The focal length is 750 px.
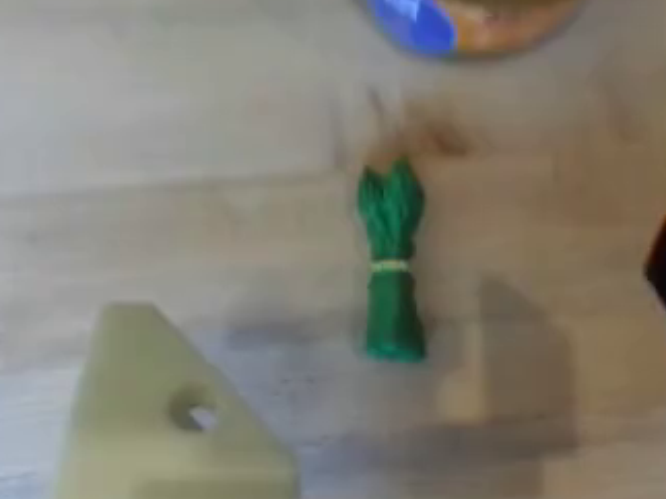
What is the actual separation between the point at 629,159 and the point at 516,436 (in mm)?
165

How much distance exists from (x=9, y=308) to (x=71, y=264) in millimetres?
36

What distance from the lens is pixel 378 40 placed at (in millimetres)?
429

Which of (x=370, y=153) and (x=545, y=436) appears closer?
(x=545, y=436)

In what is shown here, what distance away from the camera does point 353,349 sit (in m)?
0.376

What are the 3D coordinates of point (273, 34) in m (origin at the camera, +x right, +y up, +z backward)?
(-0.034, 0.122, -0.424)

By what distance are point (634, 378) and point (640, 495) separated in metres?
0.056

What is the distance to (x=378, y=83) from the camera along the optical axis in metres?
0.420

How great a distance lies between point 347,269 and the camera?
1.272ft

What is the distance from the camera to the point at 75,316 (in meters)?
0.368

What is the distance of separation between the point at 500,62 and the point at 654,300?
0.154m

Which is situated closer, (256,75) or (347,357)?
(347,357)

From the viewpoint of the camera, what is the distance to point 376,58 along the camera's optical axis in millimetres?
425

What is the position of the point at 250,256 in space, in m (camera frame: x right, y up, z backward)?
(-0.043, -0.004, -0.385)

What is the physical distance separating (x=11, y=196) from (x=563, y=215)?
0.291m

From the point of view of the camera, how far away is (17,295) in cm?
36.8

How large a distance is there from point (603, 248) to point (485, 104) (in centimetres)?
10.0

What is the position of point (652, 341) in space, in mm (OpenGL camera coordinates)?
(162, -47, -392)

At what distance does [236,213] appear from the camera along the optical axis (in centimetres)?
39.1

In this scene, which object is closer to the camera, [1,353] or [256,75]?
[1,353]

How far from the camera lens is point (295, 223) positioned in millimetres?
392
